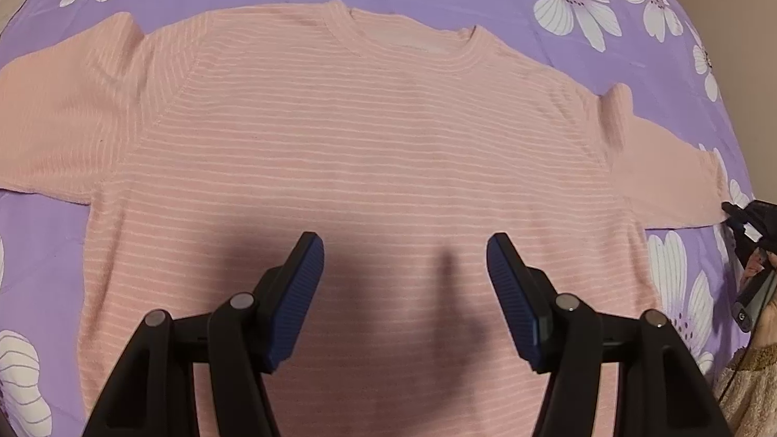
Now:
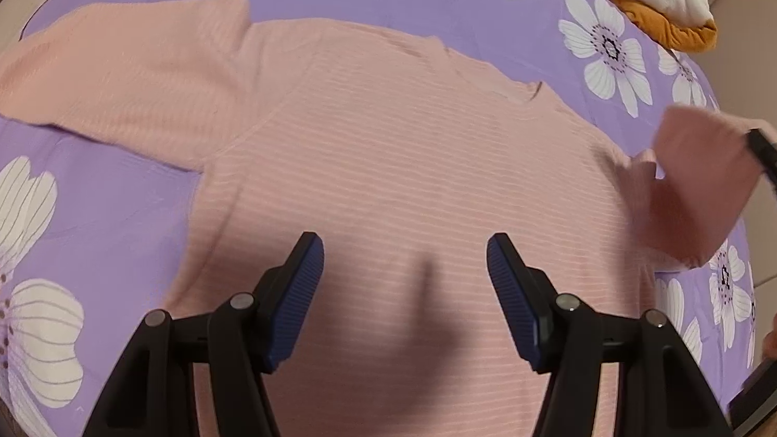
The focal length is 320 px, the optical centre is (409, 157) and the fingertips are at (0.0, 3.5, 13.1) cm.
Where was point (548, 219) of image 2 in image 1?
[489, 189]
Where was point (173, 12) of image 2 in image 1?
[71, 47]
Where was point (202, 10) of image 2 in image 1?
[92, 38]
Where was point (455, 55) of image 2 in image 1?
[360, 14]
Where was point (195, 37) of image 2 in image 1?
[83, 67]
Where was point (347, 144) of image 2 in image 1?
[225, 142]
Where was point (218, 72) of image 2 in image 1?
[102, 97]
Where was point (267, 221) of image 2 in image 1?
[149, 243]
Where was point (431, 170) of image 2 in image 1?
[323, 153]
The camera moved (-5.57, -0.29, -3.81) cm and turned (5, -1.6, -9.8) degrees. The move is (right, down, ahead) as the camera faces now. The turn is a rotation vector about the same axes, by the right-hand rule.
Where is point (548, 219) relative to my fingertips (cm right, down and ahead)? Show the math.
Match in image 1: (489, 189)
Lens distortion: too large to triangulate
Estimated depth ~ 22.0 cm
Right of the camera ~ 10.4 cm
Down from the camera ~ 4.6 cm
From the fingertips = (right, down, depth) - fingertips = (10.4, 4.6, 22.0) - (0.0, 3.5, 13.1) = (10.4, 1.1, 8.9) cm
Between the fingers? no
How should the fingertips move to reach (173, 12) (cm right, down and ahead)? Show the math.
Match in image 1: (71, 47)
Lens distortion: too large to triangulate
Estimated depth ~ 18.1 cm
Right of the camera ~ -18.7 cm
Down from the camera ~ -11.5 cm
From the fingertips = (right, down, depth) - fingertips = (-18.7, -11.5, 18.1) - (0.0, 3.5, 13.1) = (-18.7, -15.0, 5.0) cm
Between the fingers? no
